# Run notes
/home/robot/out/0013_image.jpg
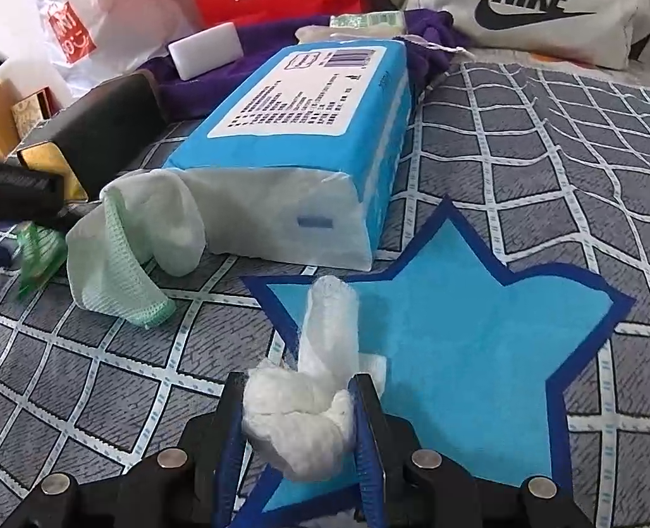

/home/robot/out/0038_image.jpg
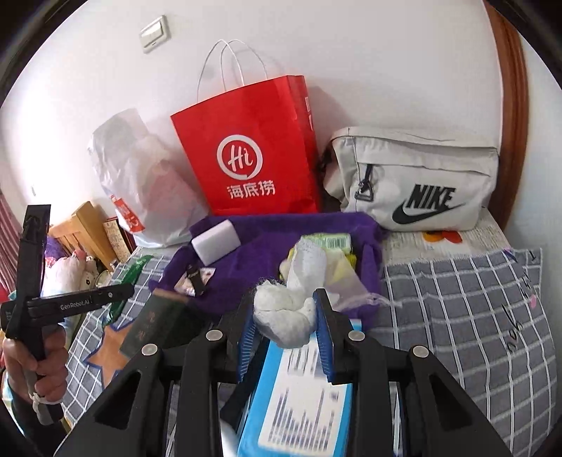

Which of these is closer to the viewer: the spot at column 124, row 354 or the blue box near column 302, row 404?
The blue box near column 302, row 404

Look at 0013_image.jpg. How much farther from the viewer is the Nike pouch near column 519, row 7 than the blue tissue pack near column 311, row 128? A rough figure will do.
0.17m

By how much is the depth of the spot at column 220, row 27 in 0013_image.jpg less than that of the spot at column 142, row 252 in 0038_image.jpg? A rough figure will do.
0.08m

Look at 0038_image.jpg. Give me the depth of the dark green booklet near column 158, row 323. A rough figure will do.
0.23m

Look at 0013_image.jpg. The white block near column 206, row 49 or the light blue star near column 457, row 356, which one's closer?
The light blue star

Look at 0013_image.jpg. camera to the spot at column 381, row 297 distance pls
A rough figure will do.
0.15m

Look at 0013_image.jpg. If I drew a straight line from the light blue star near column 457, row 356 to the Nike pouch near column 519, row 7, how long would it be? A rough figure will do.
0.40m

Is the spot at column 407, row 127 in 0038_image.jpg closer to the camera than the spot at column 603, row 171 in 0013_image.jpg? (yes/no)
No

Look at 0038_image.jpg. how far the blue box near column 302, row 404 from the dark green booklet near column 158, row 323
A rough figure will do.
0.20m

